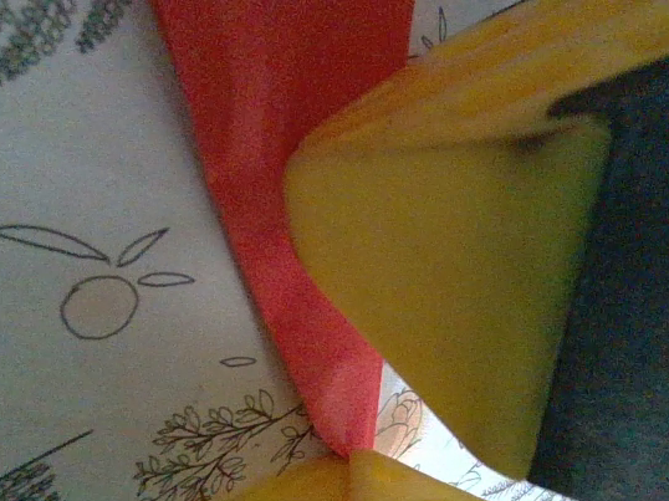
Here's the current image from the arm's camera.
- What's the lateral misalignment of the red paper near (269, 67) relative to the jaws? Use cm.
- left by 1.1 centimeters
